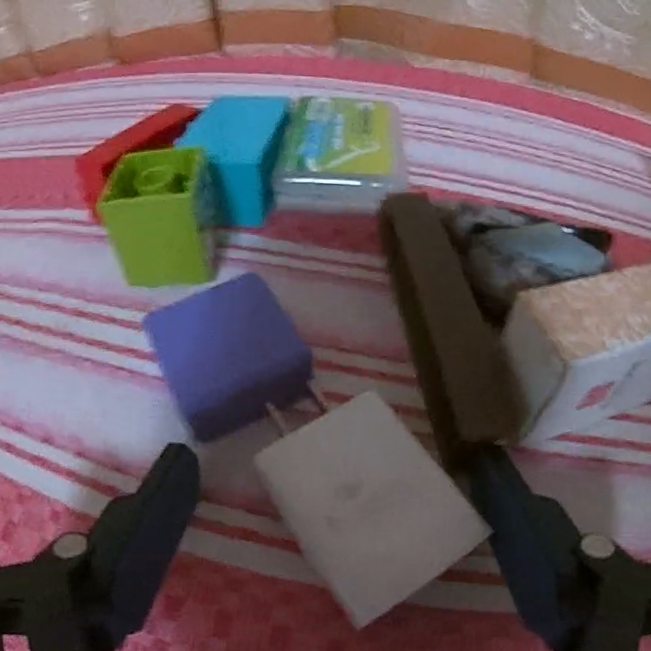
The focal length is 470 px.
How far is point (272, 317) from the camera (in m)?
0.132
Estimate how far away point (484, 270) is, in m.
0.140
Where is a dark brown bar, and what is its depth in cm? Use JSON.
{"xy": [449, 329], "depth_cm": 12.4}
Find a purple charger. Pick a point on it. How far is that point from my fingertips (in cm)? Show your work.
Where the fingertips would meet: at (330, 453), depth ≈ 13.1 cm
Purple charger: at (230, 352), depth ≈ 12.5 cm
Ahead = object depth - fingertip depth = 12.5 - 13.1 = -0.6 cm
Right of the fingertips ≈ -2.7 cm
Down from the fingertips ≈ -2.9 cm
Straight-line distance = sqrt(ahead^2 + right^2 + down^2) = sqrt((-0.6)^2 + (-2.7)^2 + (-2.9)^2) = 4.0 cm
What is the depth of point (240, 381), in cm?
12.0
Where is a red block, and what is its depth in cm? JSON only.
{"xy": [138, 133], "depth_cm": 17.8}
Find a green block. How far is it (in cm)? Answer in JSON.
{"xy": [158, 226], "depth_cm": 13.9}
